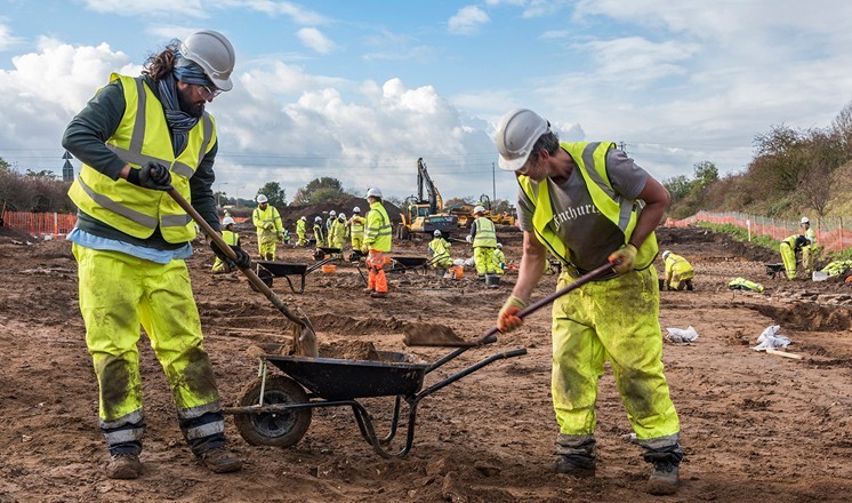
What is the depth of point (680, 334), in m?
9.227
